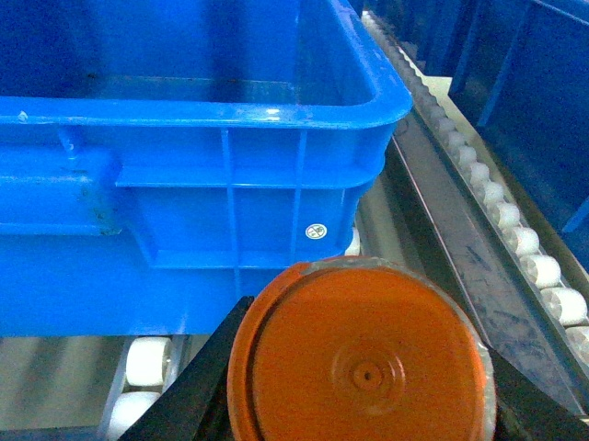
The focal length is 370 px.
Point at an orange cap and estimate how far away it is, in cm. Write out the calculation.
Pixel: (358, 354)
Edges: (232, 348), (486, 348)
Size in the image = 486 - 232 = 254 px
Real size ~ 4.5 cm
Depth = focal length * real size / size in the image = 370 * 4.5 / 254 = 6.6 cm
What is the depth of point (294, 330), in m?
0.066
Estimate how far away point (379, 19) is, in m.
0.793
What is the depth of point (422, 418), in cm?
6.0
